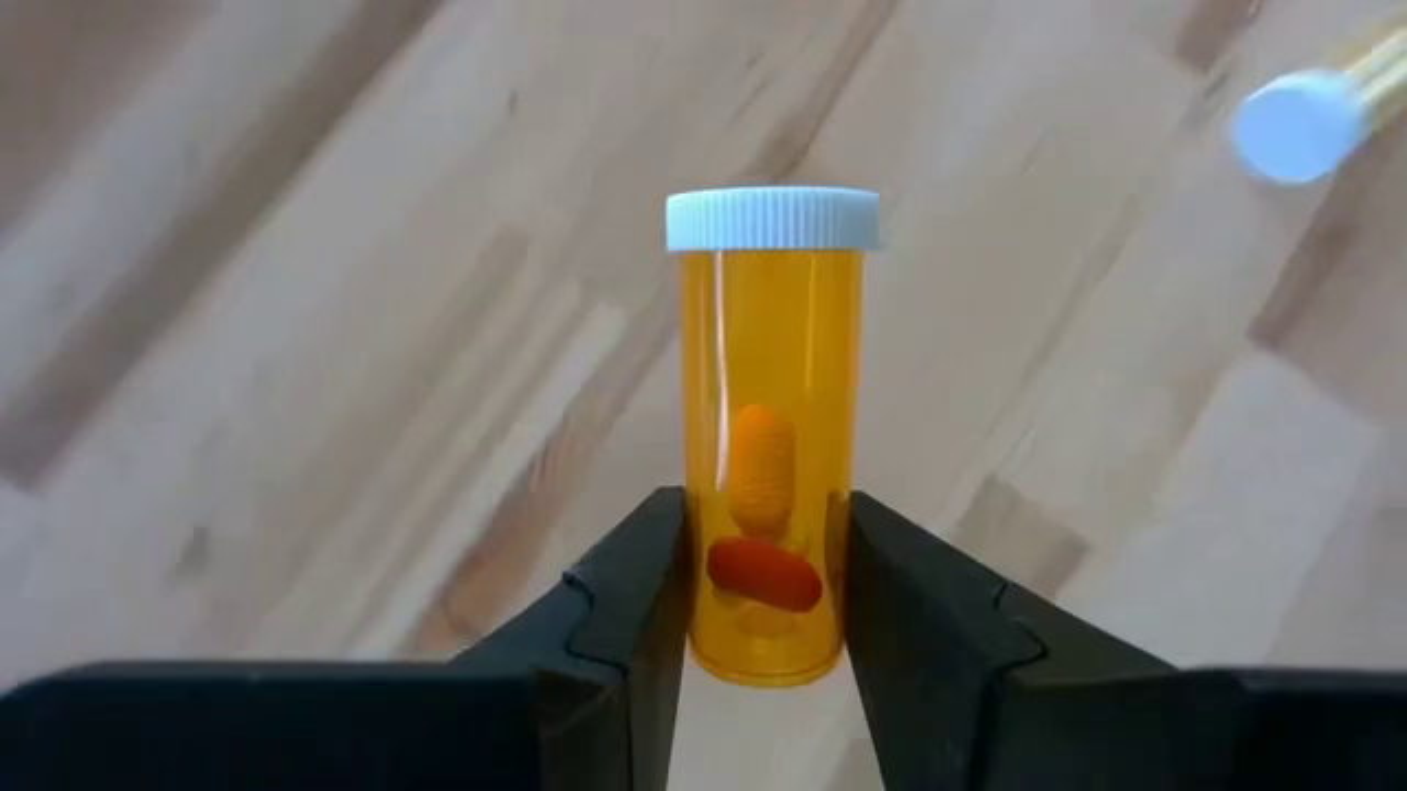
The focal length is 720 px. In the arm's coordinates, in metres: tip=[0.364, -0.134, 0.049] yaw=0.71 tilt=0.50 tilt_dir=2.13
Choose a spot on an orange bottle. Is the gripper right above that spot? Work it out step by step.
Orange bottle: pixel (768, 429)
Going straight down, the gripper lands at: (774, 525)
Offset right in the picture ~ -0.005 m
Offset up in the picture ~ 0.013 m
Picture right, in the arm's axes = (cos(yaw), sin(yaw)) = (cos(0.71), sin(0.71)) = (0.758, 0.652)
Picture up, in the arm's axes = (-sin(yaw), cos(yaw)) = (-0.652, 0.758)
Move = offset right * picture right + offset up * picture up = -0.005 * (0.758, 0.652) + 0.013 * (-0.652, 0.758) = (-0.012, 0.007) m
Goal = tip + move = (0.364, -0.134) + (-0.012, 0.007) = (0.352, -0.127) m
Distance to move = sqrt((-0.012)**2 + 0.007**2) = 0.014 m
Lined up (within 0.02 m)? 0.014 < 0.02, so yes
